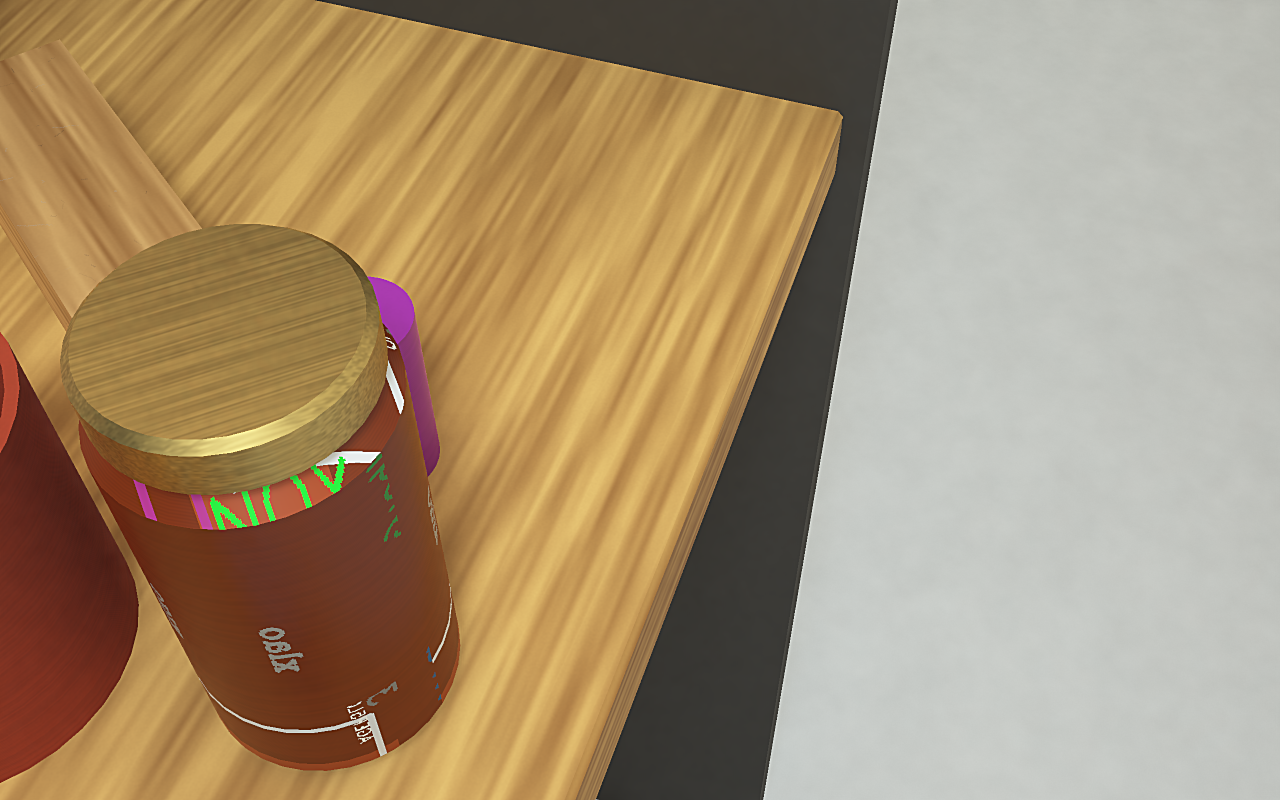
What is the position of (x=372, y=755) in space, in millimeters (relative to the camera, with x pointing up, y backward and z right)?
(-83, -315, -62)

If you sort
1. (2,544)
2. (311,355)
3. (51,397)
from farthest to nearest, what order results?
(51,397), (2,544), (311,355)

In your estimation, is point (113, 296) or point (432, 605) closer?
point (113, 296)

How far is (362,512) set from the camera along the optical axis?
0.253 m

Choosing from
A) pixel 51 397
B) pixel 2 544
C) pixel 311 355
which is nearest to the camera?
pixel 311 355

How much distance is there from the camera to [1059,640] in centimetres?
110.8

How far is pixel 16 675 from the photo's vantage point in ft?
0.985

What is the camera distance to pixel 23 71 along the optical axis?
1.391ft

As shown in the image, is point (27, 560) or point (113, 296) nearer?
point (113, 296)

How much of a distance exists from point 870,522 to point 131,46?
819 millimetres

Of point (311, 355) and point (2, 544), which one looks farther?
point (2, 544)

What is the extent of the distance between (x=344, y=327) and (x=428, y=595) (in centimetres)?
7.8

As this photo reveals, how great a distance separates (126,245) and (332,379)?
0.561 feet

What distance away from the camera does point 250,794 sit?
0.318 meters

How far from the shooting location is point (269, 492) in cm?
23.9

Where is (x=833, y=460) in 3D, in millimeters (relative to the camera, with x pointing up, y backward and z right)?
(-55, -1225, 175)

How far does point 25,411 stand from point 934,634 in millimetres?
926

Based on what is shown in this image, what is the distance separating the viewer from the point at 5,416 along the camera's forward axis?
0.278 meters

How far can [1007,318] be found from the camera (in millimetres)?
1336

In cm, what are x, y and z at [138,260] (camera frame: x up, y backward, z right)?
(2.6, -25.2, -9.3)

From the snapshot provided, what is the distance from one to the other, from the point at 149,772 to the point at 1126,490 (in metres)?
1.039

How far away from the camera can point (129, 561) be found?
1.177 feet

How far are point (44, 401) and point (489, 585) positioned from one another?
0.484ft
